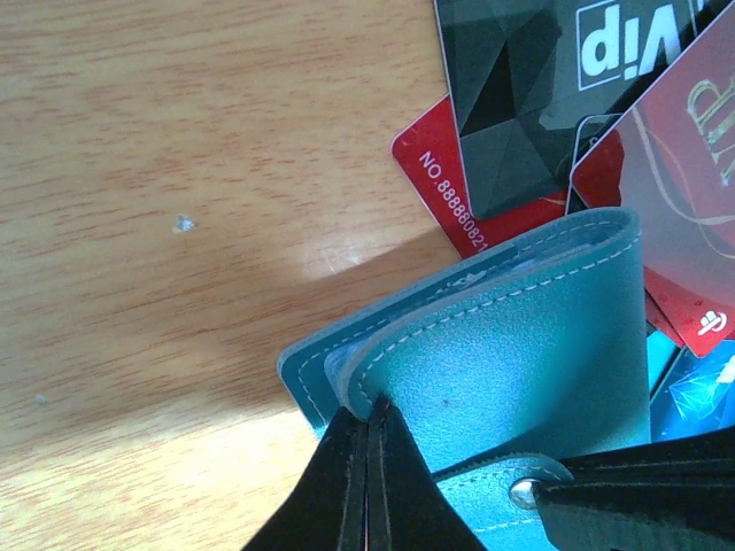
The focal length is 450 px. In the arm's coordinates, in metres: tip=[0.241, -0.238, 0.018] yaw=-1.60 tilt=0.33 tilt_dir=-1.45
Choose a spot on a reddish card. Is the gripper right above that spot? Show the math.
Reddish card: pixel (662, 163)
Spot straight below the gripper: (351, 397)
Offset right in the image ≈ 0.073 m
Offset up in the image ≈ 0.051 m
Image right, in the arm's axes = (cos(yaw), sin(yaw)) = (cos(-1.60), sin(-1.60)) = (-0.029, -1.000)
Image up, in the arm's axes = (-sin(yaw), cos(yaw)) = (1.000, -0.029)
Move = offset right × image right + offset up × image up = 0.073 × (-0.029, -1.000) + 0.051 × (1.000, -0.029) = (0.049, -0.074) m
New position = tip + move = (0.241, -0.238) + (0.049, -0.074) = (0.290, -0.312) m
Distance to move = √(0.049² + (-0.074)²) = 0.089 m
Lined up (within 0.02 m)? 0.089 ≥ 0.02, so no
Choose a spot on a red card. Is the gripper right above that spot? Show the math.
Red card: pixel (425, 149)
Spot straight below the gripper: (351, 397)
Offset right in the image ≈ 0.015 m
Offset up in the image ≈ 0.055 m
Image right, in the arm's axes = (cos(yaw), sin(yaw)) = (cos(-1.60), sin(-1.60)) = (-0.029, -1.000)
Image up, in the arm's axes = (-sin(yaw), cos(yaw)) = (1.000, -0.029)
Move = offset right × image right + offset up × image up = 0.015 × (-0.029, -1.000) + 0.055 × (1.000, -0.029) = (0.055, -0.017) m
New position = tip + move = (0.241, -0.238) + (0.055, -0.017) = (0.296, -0.255) m
Distance to move = √(0.055² + (-0.017)²) = 0.058 m
Lined up (within 0.02 m)? 0.058 ≥ 0.02, so no
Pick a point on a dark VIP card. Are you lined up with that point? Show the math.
Dark VIP card: pixel (534, 66)
Spot straight below the gripper: (351, 397)
Offset right in the image ≈ 0.037 m
Offset up in the image ≈ 0.071 m
Image right, in the arm's axes = (cos(yaw), sin(yaw)) = (cos(-1.60), sin(-1.60)) = (-0.029, -1.000)
Image up, in the arm's axes = (-sin(yaw), cos(yaw)) = (1.000, -0.029)
Move = offset right × image right + offset up × image up = 0.037 × (-0.029, -1.000) + 0.071 × (1.000, -0.029) = (0.070, -0.039) m
New position = tip + move = (0.241, -0.238) + (0.070, -0.039) = (0.311, -0.277) m
Distance to move = √(0.070² + (-0.039)²) = 0.080 m
Lined up (within 0.02 m)? 0.080 ≥ 0.02, so no
